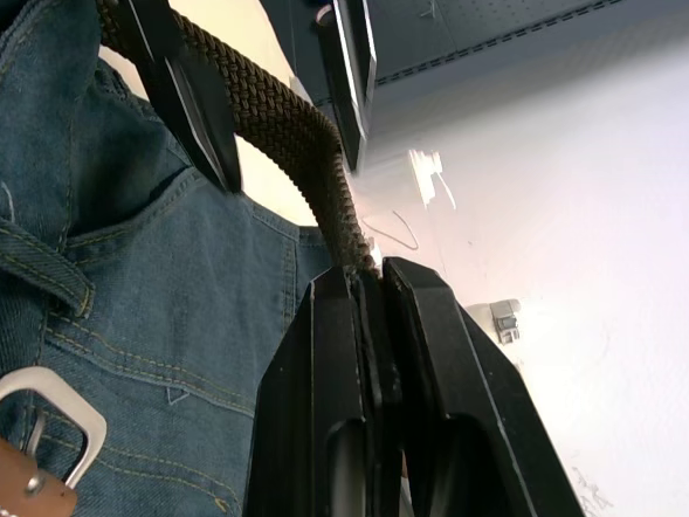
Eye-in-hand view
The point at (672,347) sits 60.7 centimetres from the camera.
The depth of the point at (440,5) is 83.3 centimetres.
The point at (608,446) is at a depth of 58.6 centimetres.
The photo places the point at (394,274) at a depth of 8.1 centimetres.
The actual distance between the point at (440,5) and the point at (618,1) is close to 30.9 centimetres.
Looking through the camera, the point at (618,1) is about 79.7 centimetres away.
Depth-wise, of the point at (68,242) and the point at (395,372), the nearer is the point at (395,372).
